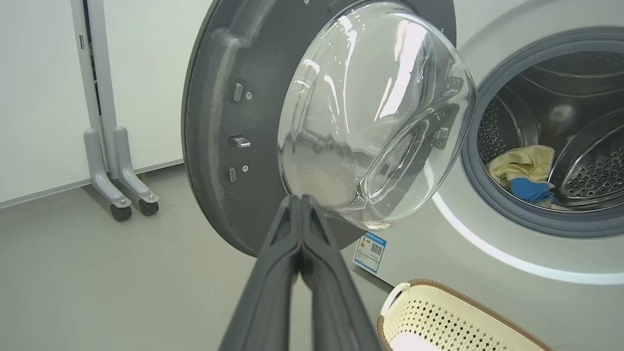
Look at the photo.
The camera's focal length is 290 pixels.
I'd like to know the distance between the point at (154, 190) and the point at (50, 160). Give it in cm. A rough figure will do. Estimated: 31 cm.
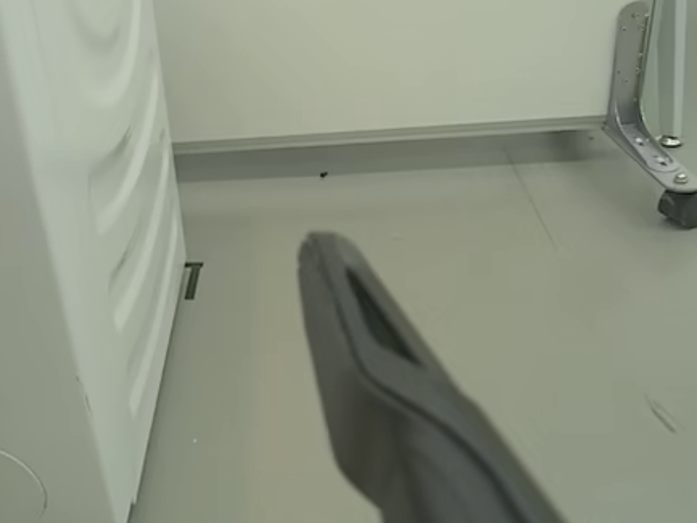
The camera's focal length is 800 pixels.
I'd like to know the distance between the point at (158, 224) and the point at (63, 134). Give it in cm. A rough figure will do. Estimated: 28 cm.
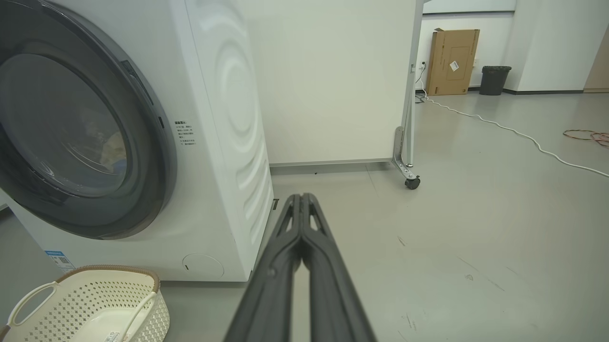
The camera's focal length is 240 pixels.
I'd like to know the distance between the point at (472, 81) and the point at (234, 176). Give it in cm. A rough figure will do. Estimated: 370 cm.
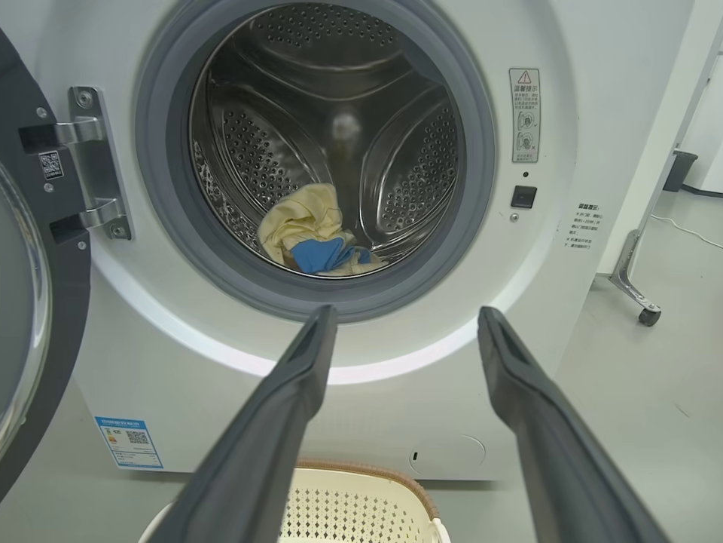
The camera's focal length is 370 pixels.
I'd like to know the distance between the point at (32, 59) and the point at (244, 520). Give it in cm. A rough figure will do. Estimated: 39 cm.
